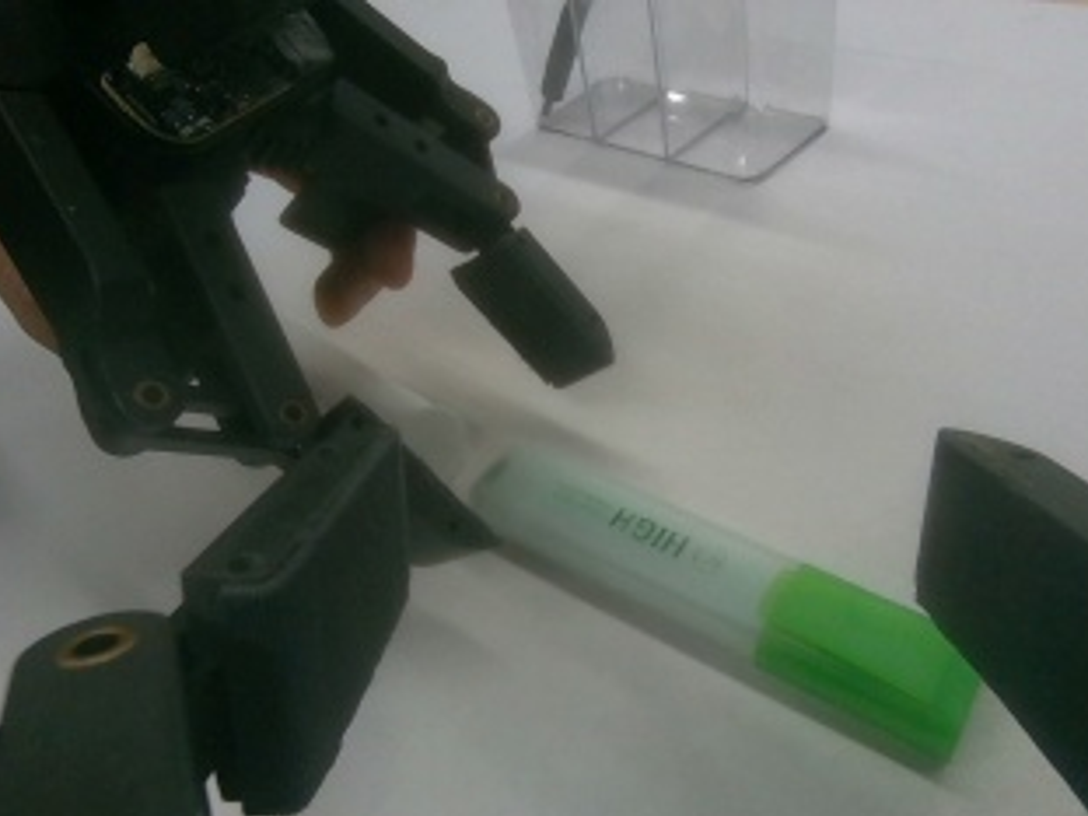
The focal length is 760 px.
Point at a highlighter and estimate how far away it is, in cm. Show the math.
Position in the image: (694, 565)
Edges: (483, 474), (968, 716)
Size in pixels = sqrt((968 - 483)^2 + (716 - 474)^2) = 542 px
Physical size: about 11.8 cm
Depth = focal length * physical size / size in pixels = 760 * 11.8 / 542 = 16.5 cm
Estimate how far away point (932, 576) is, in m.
0.095
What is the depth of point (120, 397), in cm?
12.1
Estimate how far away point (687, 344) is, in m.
0.239
